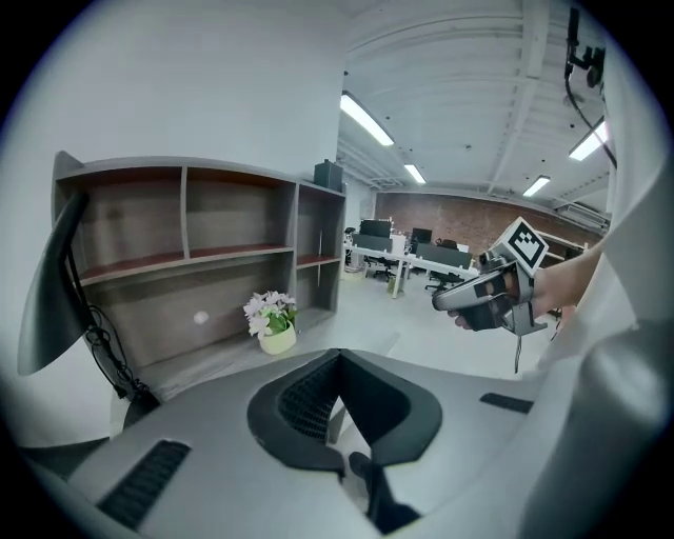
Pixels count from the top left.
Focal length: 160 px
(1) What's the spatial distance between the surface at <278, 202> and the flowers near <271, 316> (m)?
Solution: approximately 0.4m
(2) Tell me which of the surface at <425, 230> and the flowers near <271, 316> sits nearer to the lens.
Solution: the flowers near <271, 316>
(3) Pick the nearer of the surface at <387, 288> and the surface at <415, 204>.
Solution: the surface at <387, 288>
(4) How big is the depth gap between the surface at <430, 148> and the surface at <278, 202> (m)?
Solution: approximately 1.9m
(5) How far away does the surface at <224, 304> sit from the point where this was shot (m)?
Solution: approximately 0.5m
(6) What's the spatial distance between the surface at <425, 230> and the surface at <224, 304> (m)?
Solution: approximately 4.9m
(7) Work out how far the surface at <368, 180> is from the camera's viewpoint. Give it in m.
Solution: approximately 4.4m
